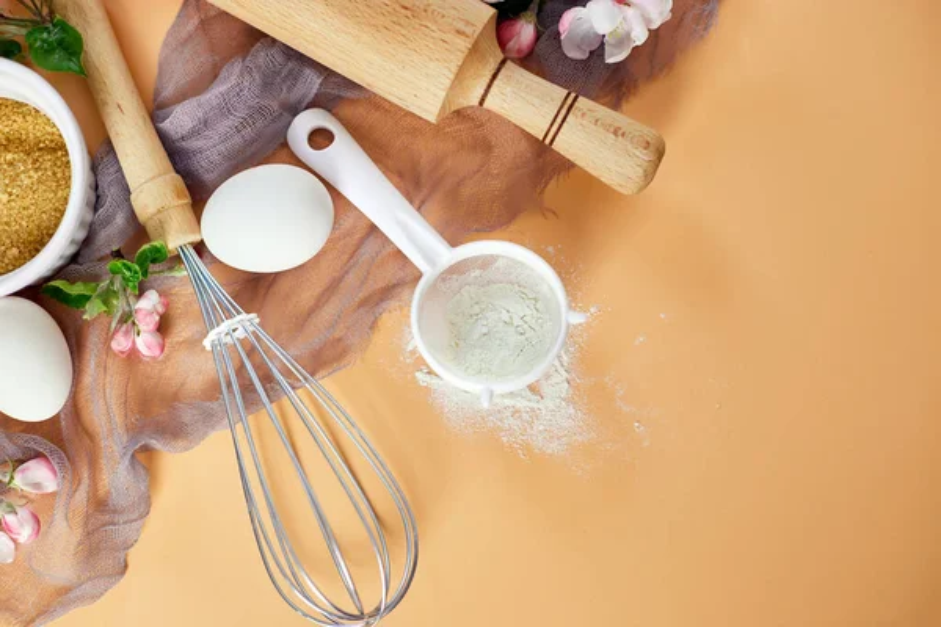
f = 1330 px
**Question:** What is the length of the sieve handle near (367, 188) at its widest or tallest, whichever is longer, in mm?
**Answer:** Around 91 mm

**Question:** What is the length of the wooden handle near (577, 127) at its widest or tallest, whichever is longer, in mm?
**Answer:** Around 76 mm

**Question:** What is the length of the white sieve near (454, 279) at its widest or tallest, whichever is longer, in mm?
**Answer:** Around 154 mm

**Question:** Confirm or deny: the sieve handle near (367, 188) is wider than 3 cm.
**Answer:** Nope

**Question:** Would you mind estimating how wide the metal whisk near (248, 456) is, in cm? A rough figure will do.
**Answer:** Around 6 cm

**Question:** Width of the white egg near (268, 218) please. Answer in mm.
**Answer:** Around 44 mm

